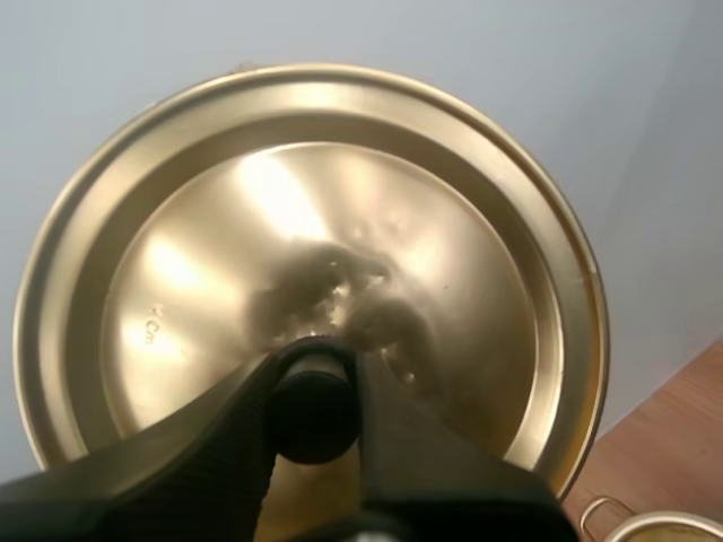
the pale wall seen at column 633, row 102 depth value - 0.381 m
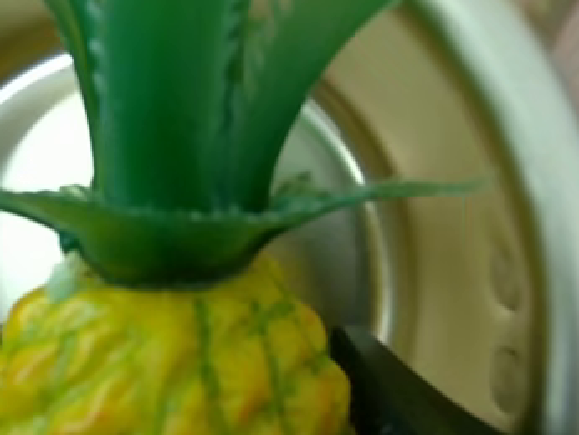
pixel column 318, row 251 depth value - 0.155 m
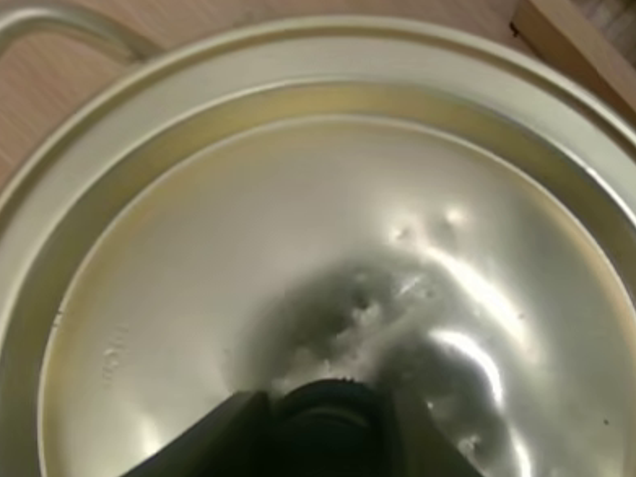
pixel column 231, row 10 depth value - 0.215 m
